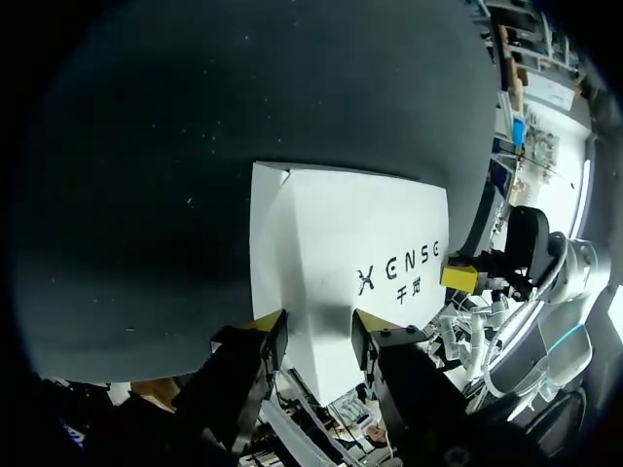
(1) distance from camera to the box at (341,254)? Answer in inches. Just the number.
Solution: 4.4
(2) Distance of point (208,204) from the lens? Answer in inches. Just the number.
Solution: 4.3
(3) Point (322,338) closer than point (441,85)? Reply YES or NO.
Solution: YES.
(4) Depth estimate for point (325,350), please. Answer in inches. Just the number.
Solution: 4.3
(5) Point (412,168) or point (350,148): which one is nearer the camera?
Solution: point (350,148)
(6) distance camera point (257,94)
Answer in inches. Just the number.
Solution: 3.7
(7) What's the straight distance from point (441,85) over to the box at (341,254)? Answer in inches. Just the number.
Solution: 10.7
